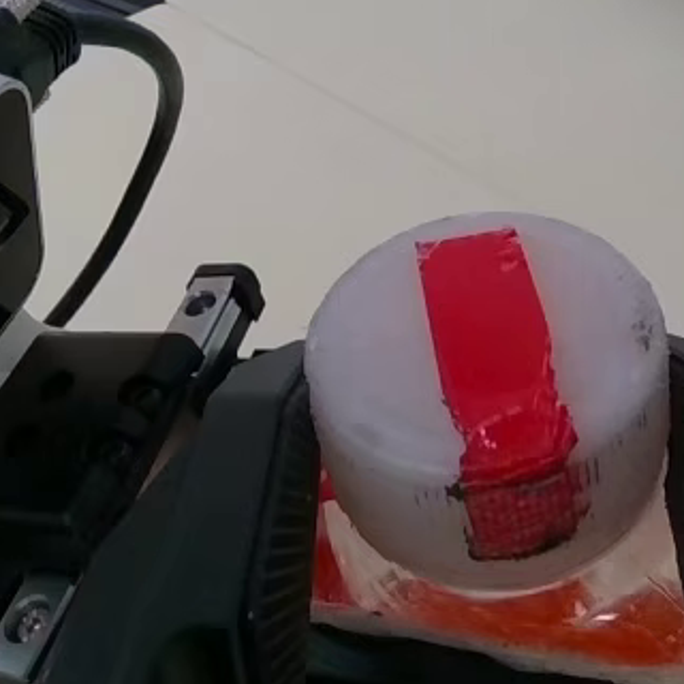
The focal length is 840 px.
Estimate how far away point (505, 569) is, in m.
0.084
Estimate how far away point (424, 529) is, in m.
0.082
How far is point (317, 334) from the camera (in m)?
0.093
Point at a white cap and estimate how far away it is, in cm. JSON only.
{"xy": [387, 420], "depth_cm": 8.2}
